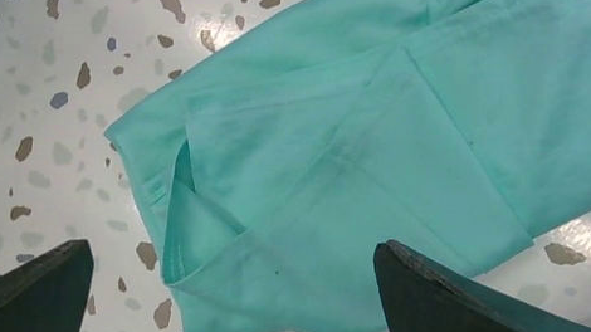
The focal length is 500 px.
To be in line with the teal cloth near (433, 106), the fingertips should slide 105mm to the right.
Looking through the camera, the teal cloth is about 258mm away.
